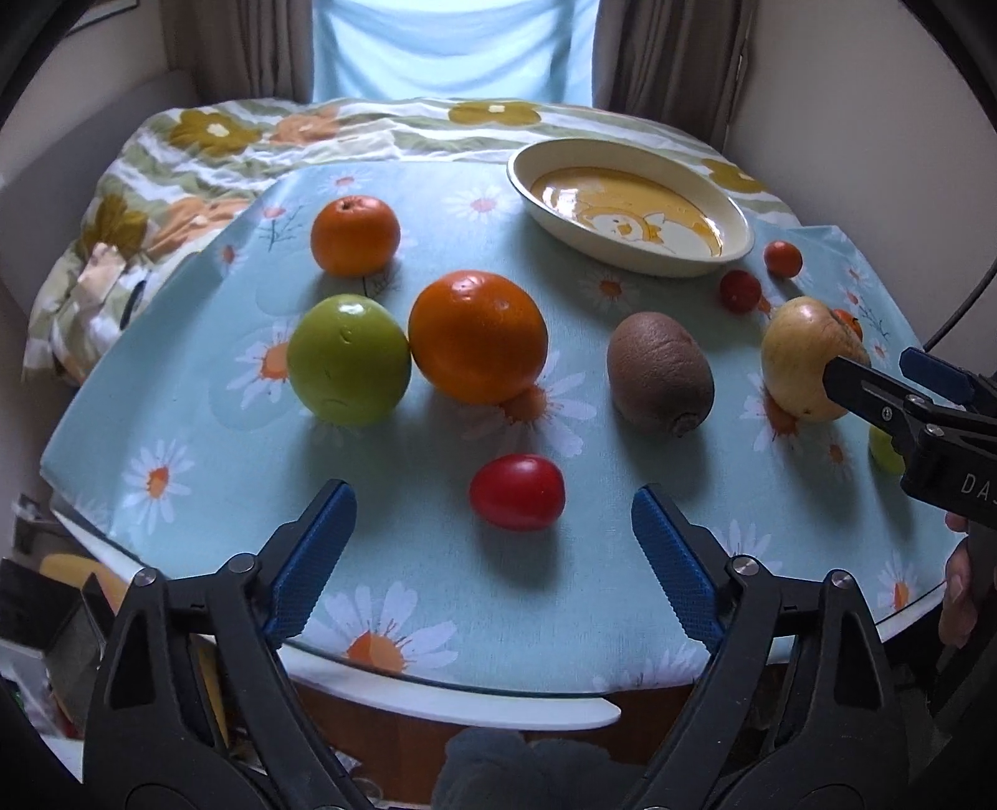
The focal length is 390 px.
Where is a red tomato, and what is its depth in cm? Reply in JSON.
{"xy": [517, 493], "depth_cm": 12.8}
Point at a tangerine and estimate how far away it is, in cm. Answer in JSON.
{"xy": [475, 327], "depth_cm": 14.1}
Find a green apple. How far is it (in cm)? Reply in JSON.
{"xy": [348, 349], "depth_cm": 13.3}
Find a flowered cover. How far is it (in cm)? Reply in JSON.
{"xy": [188, 445], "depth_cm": 15.2}
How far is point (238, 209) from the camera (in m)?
0.640
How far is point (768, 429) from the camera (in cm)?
17.3
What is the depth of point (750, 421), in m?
0.176
